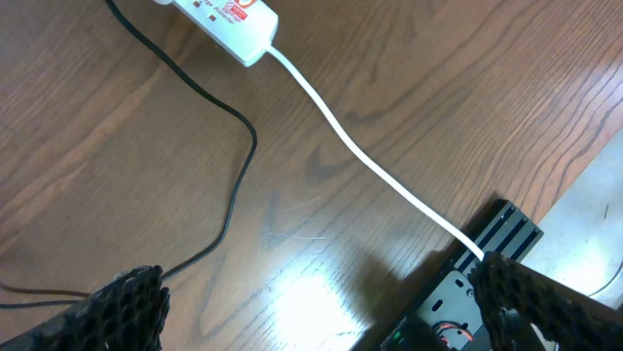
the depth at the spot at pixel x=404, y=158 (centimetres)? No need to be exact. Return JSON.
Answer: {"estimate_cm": 38}
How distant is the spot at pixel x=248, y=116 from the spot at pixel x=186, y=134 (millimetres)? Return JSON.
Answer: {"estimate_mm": 74}
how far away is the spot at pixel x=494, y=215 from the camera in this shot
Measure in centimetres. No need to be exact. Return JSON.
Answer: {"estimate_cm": 37}
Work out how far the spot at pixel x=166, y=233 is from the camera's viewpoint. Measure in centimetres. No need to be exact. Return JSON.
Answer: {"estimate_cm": 36}
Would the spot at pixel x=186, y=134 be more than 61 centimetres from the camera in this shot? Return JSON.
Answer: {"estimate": false}
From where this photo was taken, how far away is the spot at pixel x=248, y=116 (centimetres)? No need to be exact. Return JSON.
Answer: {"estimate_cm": 36}
